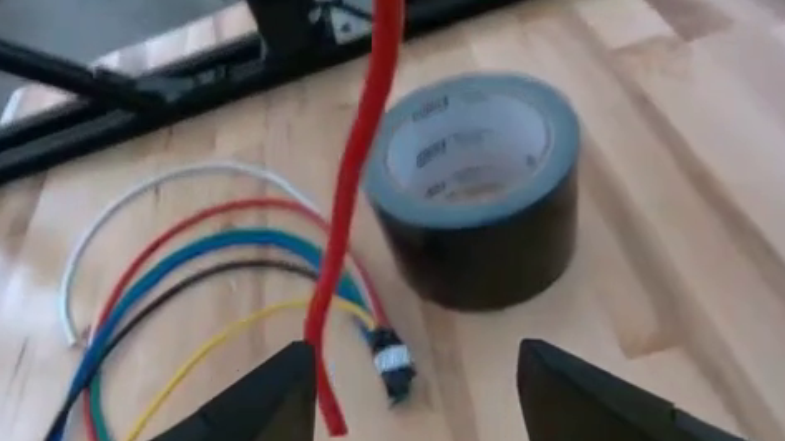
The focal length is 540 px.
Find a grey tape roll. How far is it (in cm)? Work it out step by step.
Location: (468, 169)
Opposite edges: (471, 75), (471, 309)
Apparent size = 309 - 75 = 234 px
Physical size ≈ 12.4 cm
Distance from the camera = focal length * physical size / apparent size = 540 * 12.4 / 234 = 28.6 cm
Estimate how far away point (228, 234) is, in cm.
37.2
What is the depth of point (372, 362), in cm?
28.7
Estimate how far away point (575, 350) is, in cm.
26.0
